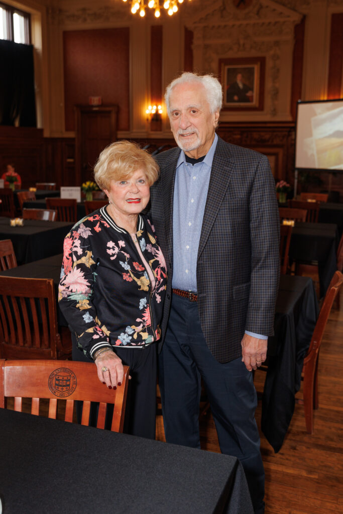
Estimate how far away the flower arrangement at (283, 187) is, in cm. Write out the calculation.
Endpoints: (275, 186), (290, 186)
Real span ≈ 23.1 cm
Span in pixels = 290 − 275 = 15 px
Focal length ≈ 470 px
Distance from the camera = focal length × real span ÷ span in pixels = 470 × 23.1 ÷ 15 = 723.8 cm
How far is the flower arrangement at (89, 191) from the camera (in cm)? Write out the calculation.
Endpoints: (90, 180), (90, 200)
Real span ≈ 32.8 cm
Span in pixels = 200 − 180 = 20 px
Distance from the camera = focal length × real span ÷ span in pixels = 470 × 32.8 ÷ 20 = 770.8 cm
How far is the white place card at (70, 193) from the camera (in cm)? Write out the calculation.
Endpoints: (60, 194), (81, 194)
Real span ≈ 32.4 cm
Span in pixels = 81 − 60 = 21 px
Distance from the camera = focal length × real span ÷ span in pixels = 470 × 32.4 ÷ 21 = 725.1 cm
